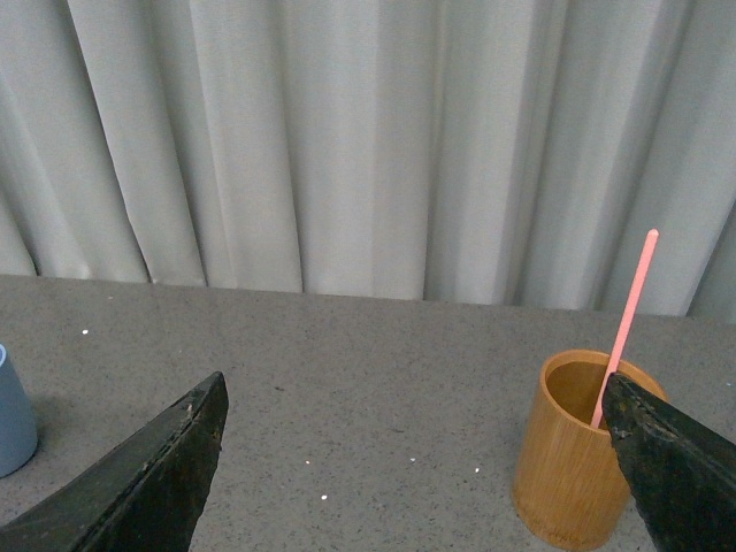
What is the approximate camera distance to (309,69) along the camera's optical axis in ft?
1.70

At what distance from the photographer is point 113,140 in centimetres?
54.1

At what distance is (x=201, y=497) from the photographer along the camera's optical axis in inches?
3.47

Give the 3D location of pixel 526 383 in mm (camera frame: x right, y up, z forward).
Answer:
(170, -110, 493)

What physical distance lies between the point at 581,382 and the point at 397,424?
17.7 centimetres

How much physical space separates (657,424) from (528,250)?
0.57m

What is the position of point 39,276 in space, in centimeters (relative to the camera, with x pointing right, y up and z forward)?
(-49.7, 0.8, 68.5)

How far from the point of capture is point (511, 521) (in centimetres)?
36.1

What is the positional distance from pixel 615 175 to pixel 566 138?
71 mm

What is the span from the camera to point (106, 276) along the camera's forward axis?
0.68 metres

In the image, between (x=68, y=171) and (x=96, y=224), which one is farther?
(x=96, y=224)

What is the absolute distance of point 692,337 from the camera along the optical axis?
22.17 inches

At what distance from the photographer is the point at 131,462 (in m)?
0.07

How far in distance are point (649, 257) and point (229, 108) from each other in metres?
0.44

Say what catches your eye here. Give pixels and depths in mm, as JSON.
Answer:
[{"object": "holder", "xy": [575, 461], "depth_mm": 294}]

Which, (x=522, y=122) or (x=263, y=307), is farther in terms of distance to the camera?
(x=263, y=307)

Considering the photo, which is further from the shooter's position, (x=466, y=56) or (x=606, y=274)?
(x=606, y=274)

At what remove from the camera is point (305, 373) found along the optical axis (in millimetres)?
508
